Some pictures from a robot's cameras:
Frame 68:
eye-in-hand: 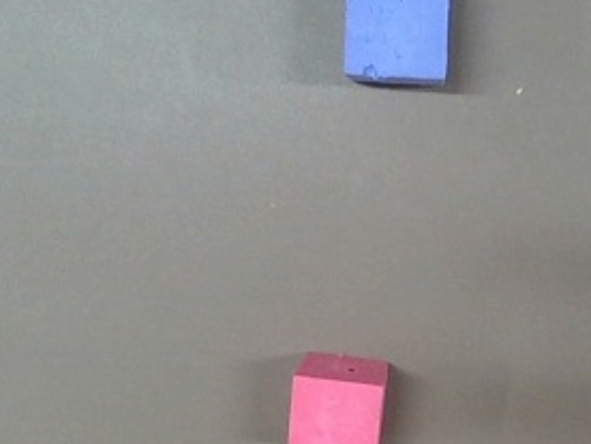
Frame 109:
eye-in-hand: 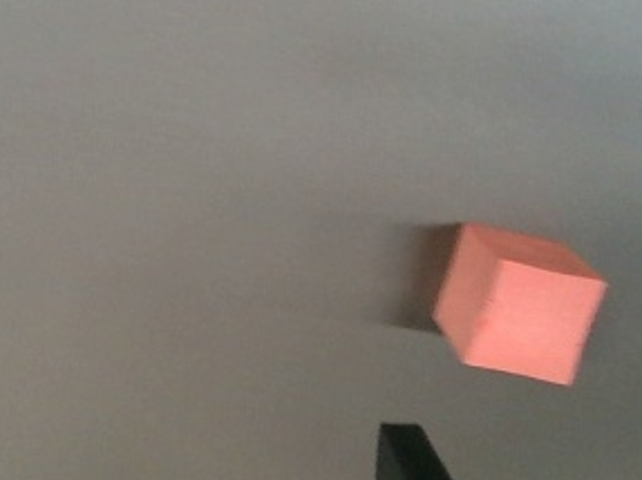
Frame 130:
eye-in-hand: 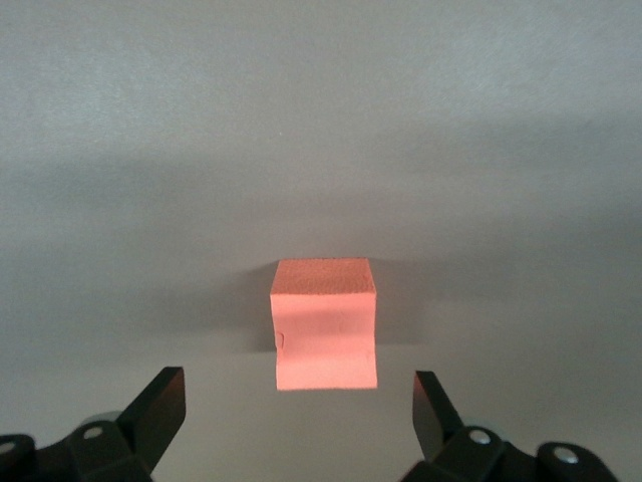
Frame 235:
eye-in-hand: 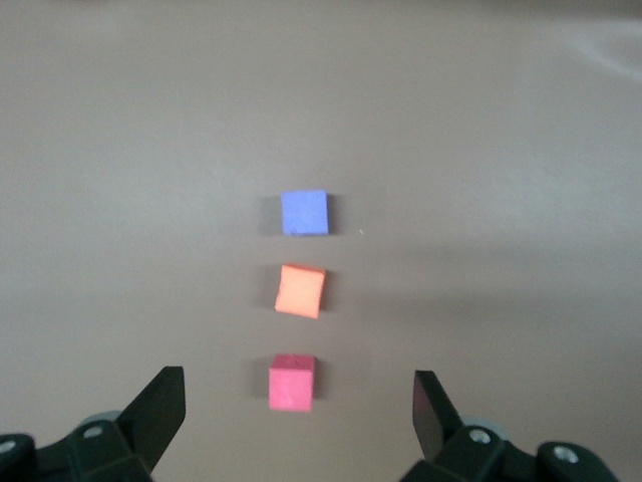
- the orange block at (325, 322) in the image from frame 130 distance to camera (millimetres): 215
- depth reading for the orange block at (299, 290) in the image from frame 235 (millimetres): 565
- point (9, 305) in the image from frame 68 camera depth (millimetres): 625
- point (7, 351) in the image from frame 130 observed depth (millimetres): 287
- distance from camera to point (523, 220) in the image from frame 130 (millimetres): 255
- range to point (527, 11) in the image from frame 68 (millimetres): 549
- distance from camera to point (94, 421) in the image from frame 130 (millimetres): 107
